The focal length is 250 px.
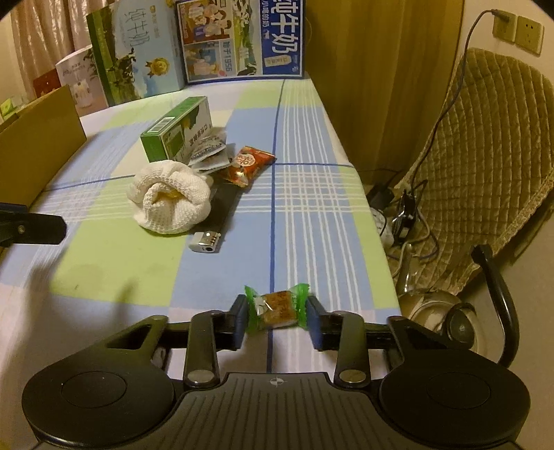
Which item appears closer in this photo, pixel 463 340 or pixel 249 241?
pixel 249 241

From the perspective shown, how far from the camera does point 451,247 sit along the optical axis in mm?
574

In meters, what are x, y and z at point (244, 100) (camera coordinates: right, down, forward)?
(-0.058, -0.252, 0.422)

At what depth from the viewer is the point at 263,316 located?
6.25 inches

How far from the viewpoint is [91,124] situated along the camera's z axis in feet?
1.45

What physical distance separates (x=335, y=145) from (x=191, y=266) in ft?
0.76

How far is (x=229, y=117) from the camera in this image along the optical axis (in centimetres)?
37.4

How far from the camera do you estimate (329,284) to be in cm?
18.6

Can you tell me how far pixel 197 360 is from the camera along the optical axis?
0.209 feet

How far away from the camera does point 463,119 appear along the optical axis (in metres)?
0.48

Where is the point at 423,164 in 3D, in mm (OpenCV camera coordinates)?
(447, -229, 676)

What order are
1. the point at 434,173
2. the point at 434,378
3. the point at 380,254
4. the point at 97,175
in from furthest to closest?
the point at 434,173, the point at 97,175, the point at 380,254, the point at 434,378

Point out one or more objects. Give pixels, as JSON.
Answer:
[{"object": "curtains", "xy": [45, 31]}]

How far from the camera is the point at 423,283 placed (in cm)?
54.9

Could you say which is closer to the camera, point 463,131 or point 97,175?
point 97,175

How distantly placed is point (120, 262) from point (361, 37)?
0.71 metres

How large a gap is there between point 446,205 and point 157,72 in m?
0.80

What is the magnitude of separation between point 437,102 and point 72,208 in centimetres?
94.6
